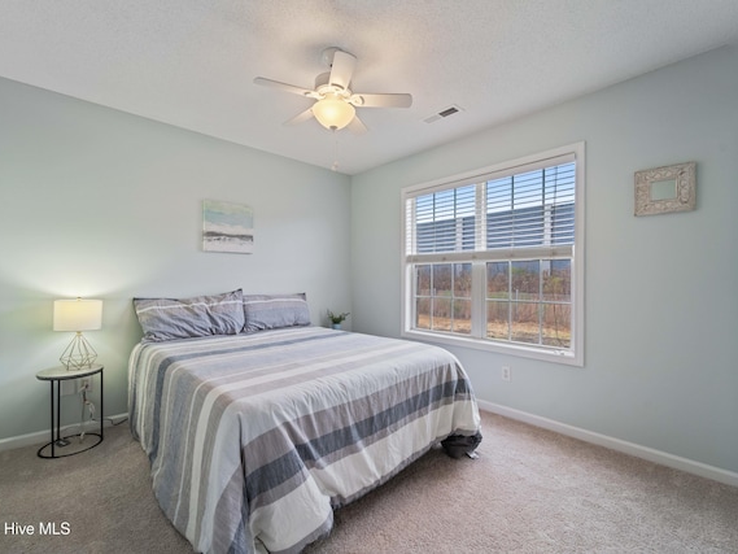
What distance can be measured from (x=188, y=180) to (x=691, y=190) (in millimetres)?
3867

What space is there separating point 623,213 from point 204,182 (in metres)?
3.53

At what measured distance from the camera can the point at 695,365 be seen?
2.14 m

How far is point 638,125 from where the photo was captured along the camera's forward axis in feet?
7.72

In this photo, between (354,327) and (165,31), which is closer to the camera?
(165,31)

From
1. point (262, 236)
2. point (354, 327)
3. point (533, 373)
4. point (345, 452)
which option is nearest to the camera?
point (345, 452)

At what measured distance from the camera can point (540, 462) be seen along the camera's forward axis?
2.26 m

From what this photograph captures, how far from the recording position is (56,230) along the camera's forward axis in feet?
8.44

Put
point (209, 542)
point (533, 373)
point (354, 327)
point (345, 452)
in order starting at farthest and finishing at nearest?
point (354, 327), point (533, 373), point (345, 452), point (209, 542)

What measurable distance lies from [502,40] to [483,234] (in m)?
1.63

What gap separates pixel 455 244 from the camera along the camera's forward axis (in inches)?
138

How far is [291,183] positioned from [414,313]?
2.07 metres

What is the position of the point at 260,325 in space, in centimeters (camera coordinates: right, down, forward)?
(-106, 46, 331)

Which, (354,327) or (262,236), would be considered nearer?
(262,236)

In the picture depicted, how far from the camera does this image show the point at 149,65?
222cm

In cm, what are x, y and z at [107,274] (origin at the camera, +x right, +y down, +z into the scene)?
(-213, -2, 278)

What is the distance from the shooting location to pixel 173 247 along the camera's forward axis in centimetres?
314

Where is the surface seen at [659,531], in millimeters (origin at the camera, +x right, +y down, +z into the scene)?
(1388, 1215, 1653)

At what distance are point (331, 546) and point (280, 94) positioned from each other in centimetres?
280

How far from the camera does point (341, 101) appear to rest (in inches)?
81.8

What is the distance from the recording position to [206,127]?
3148 millimetres

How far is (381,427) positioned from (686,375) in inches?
77.0

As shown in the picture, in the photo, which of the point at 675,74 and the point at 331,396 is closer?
the point at 331,396
